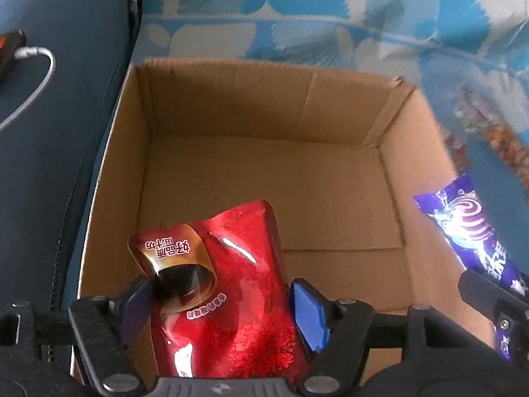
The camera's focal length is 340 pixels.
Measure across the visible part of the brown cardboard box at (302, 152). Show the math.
Actual size ≈ 19.5 cm
Endpoints: (288, 277), (312, 68)
Size in pixels = √((312 - 288)² + (277 - 68)²) = 210 px
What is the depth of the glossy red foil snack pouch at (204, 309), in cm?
14.8
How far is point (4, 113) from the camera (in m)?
0.231
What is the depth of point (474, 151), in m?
0.411
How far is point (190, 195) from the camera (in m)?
0.338
